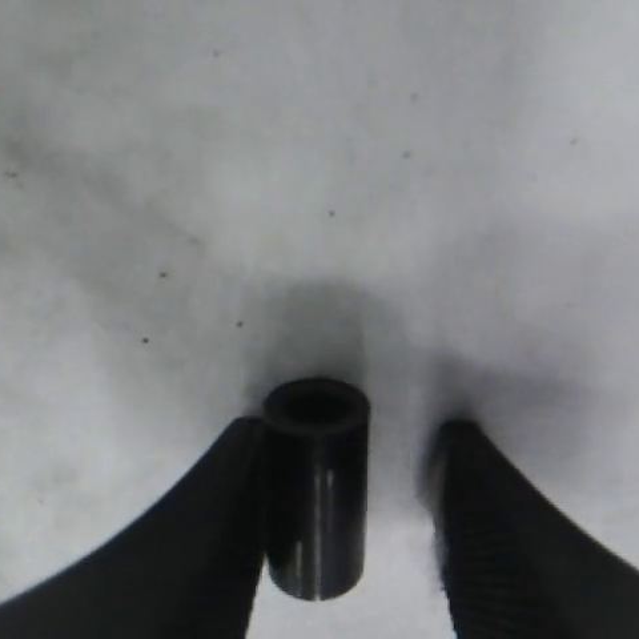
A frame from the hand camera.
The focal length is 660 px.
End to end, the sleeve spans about three centimetres.
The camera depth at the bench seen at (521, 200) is nine centimetres.
